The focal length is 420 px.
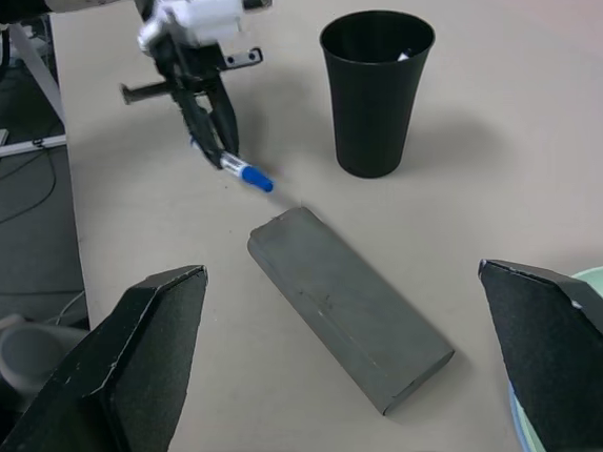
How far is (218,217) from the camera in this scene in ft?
1.167

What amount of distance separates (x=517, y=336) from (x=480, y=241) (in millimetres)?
253

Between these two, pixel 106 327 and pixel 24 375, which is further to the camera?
pixel 24 375

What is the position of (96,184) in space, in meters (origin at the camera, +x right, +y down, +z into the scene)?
(-0.200, -0.040, 0.400)

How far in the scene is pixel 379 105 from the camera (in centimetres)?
31.4

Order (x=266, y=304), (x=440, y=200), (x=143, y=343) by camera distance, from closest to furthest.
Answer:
(x=143, y=343)
(x=266, y=304)
(x=440, y=200)

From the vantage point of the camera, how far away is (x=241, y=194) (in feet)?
1.213

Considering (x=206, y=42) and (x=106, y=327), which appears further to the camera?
(x=206, y=42)

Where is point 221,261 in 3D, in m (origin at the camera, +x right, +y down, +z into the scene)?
(-0.063, 0.028, 0.327)

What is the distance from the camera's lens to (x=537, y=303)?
8.0cm

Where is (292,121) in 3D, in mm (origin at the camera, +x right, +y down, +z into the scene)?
(-9, -108, 432)

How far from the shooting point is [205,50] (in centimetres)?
33.3

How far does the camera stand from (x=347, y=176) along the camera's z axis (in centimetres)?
37.7

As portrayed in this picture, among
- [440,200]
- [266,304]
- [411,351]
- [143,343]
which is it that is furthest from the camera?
[440,200]

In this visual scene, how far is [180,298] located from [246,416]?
7.50 inches

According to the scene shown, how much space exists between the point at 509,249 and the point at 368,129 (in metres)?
0.143

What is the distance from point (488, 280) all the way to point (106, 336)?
0.278 feet

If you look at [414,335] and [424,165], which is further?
[424,165]

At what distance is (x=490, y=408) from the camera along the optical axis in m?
0.242

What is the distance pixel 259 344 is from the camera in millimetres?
279

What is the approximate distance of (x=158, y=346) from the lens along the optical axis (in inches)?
2.86

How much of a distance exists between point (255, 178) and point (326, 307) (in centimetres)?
13.3

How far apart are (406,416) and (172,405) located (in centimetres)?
20.2
